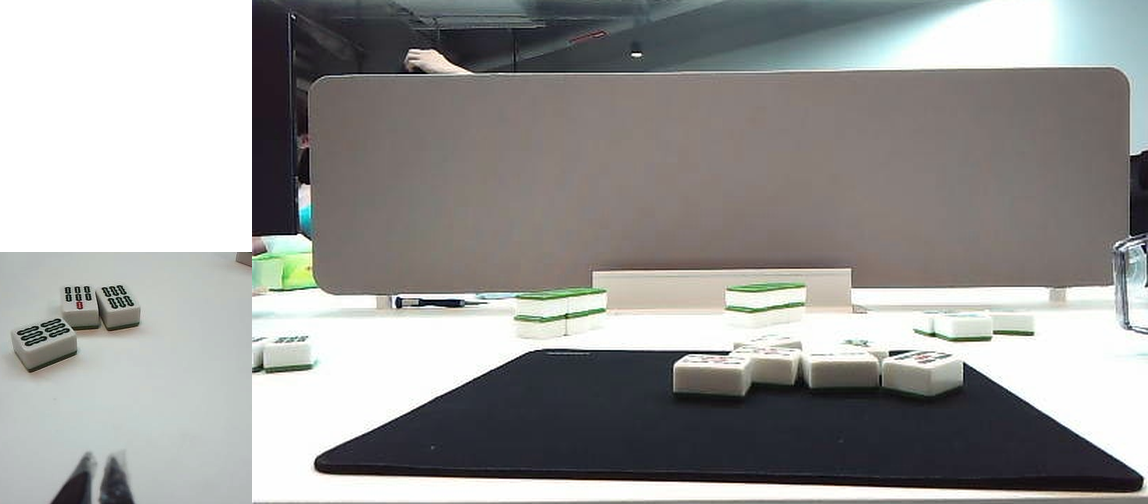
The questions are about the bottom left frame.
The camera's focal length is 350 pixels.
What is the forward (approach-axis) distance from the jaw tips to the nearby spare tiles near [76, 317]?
0.219 m
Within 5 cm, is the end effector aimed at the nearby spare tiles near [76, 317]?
no
